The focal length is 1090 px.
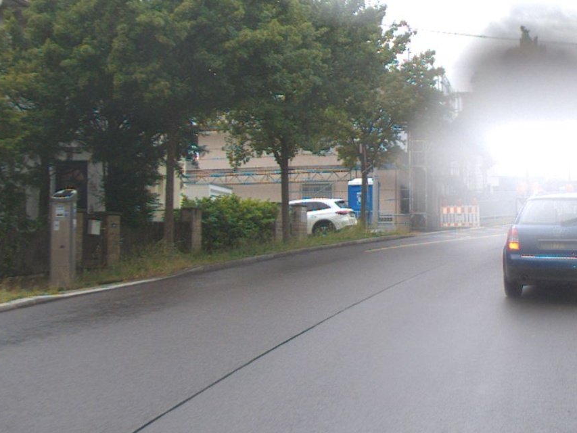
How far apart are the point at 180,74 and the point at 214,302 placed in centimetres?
677

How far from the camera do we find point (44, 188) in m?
23.6

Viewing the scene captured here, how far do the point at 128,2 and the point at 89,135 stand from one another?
14.7 feet

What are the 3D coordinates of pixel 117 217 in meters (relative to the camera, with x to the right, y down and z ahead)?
(-4.11, 0.01, 27.26)

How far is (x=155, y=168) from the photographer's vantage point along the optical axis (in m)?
27.4

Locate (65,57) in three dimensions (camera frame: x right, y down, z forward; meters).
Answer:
(-4.11, -2.82, 20.92)

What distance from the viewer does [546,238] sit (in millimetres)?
13705

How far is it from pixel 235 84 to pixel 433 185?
36472mm

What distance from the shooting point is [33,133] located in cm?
2131

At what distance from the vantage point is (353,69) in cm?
2886

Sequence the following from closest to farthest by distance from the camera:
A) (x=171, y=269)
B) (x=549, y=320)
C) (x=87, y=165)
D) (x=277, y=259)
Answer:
(x=549, y=320), (x=171, y=269), (x=277, y=259), (x=87, y=165)

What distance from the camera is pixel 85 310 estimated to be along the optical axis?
47.7 feet

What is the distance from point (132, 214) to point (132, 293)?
11020 millimetres

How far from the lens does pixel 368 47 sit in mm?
28641

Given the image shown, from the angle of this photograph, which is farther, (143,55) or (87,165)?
(87,165)

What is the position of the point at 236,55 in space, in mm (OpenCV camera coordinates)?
(-956, -2860, 20547)

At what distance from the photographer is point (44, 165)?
81.1 ft

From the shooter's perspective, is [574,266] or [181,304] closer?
[574,266]

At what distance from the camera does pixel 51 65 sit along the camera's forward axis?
20997 mm

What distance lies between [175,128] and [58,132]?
7.42 feet

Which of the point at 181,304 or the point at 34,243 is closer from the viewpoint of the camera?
the point at 181,304

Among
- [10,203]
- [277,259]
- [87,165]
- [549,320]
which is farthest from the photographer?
[87,165]

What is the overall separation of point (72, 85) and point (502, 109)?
33047 mm
